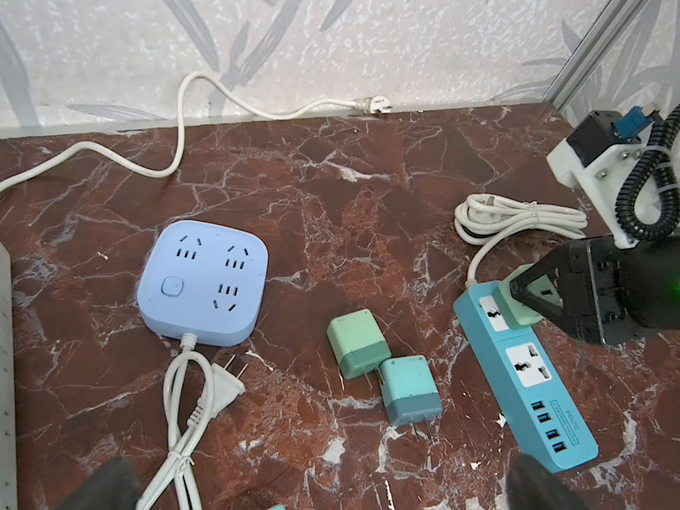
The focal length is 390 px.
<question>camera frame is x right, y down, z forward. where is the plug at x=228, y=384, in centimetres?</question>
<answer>[-7.2, 9.3, 30.4]</answer>
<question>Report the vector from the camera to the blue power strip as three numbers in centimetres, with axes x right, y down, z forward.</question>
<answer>[19.1, 13.8, 32.1]</answer>
